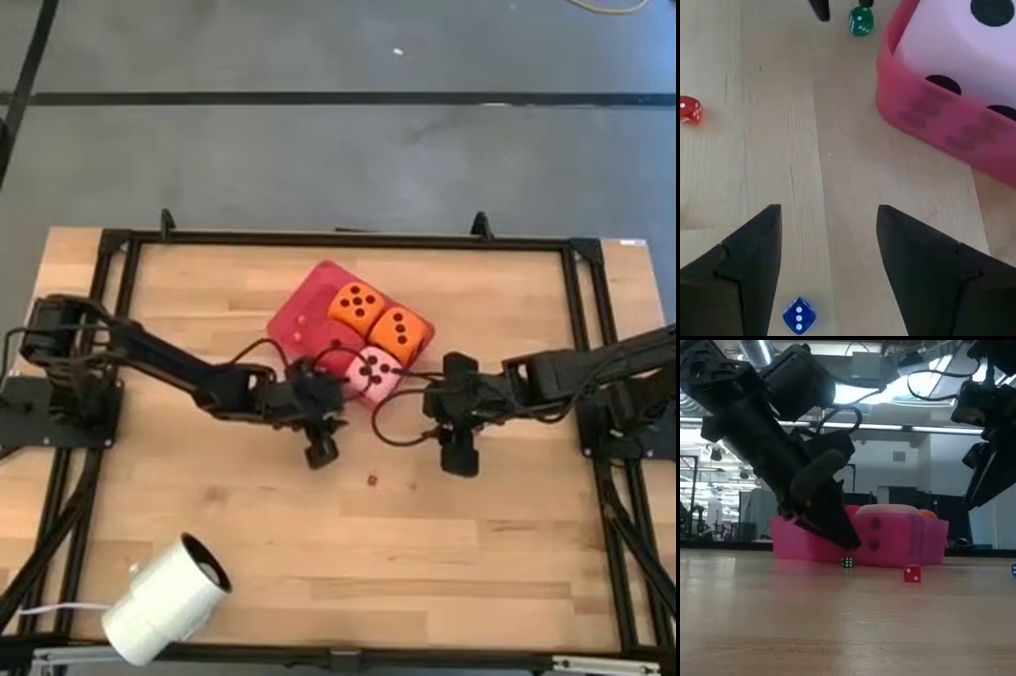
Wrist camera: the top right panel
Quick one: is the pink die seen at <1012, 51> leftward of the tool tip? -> No.
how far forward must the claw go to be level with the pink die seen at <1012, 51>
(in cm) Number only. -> 3.6
